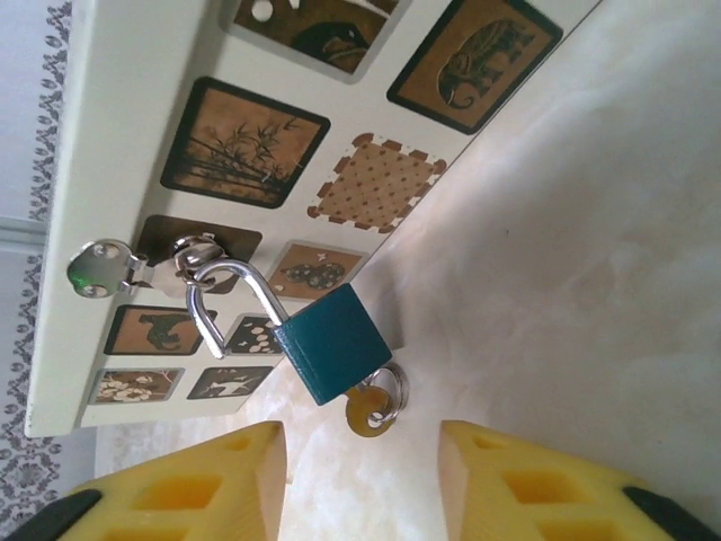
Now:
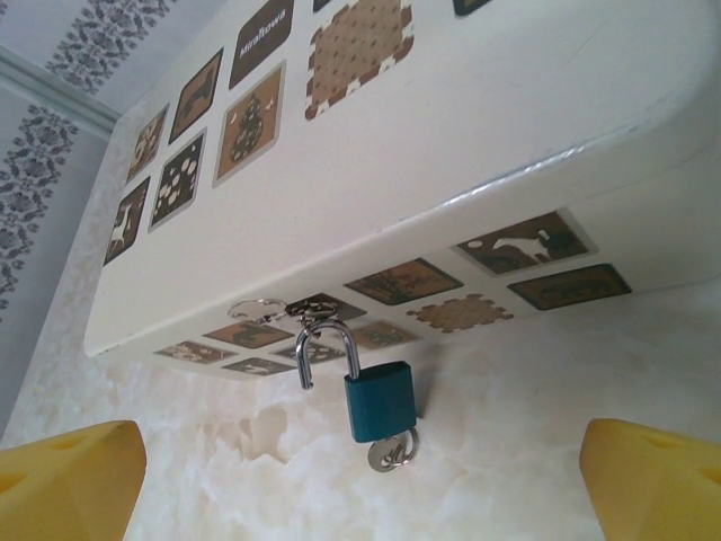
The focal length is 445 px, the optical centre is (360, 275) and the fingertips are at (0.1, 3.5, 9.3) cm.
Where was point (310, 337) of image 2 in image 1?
[203, 291]
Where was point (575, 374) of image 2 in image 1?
[542, 182]
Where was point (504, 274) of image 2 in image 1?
[365, 75]
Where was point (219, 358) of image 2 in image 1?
[170, 385]
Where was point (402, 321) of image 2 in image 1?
[318, 234]
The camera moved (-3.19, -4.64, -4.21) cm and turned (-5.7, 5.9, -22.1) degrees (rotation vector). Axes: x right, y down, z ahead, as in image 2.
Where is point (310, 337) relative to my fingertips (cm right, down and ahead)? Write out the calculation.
Match in image 1: (203, 291)
Lens distortion: small
Without the rotation = (203, 291) rotated by (5.7, -5.9, 22.1) degrees = (163, 175)
Shift in y = 175 - 337 = -162 px
Pixels from centre = 175 - 275 = -100 px
Depth = (focal length * move down - pixels from centre * move ahead) / shift = (445 * (-4.64) - (-100) * (-4.21)) / (-162) = (-2064.8 - 421) / (-162) = -2485.8 / (-162) = 15.3 cm
Right of the camera = (x - centre x) * depth / focal length = (310 - 360) * 15.3 / 445 = -1.7 cm
Down from the camera = (y - centre y) * depth / focal length = (337 - 275) * 15.3 / 445 = 2.1 cm
Offset = (right, down, depth) - fingertips = (-1.7, 2.1, 15.3) - (0.1, 3.5, 9.3) = (-1.8, -1.4, 6.0) cm
Would the fingertips close on that exact spot? no
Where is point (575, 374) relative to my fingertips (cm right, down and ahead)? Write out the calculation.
Match in image 1: (542, 182)
Lens distortion: small
Without the rotation = (542, 182) rotated by (5.7, -5.9, 22.1) degrees = (523, 206)
Shift in y = 206 - 374 = -168 px
Pixels from centre = 206 - 275 = -69 px
Depth = (focal length * move down - pixels from centre * move ahead) / shift = (445 * (-4.64) - (-69) * (-4.21)) / (-168) = (-2064.8 - 290.49) / (-168) = -2355.29 / (-168) = 14.0 cm
Right of the camera = (x - centre x) * depth / focal length = (575 - 360) * 14.0 / 445 = 6.8 cm
Down from the camera = (y - centre y) * depth / focal length = (374 - 275) * 14.0 / 445 = 3.1 cm
Offset = (right, down, depth) - fingertips = (6.8, 3.1, 14.0) - (0.1, 3.5, 9.3) = (6.7, -0.4, 4.7) cm
Would the fingertips close on that exact spot? no
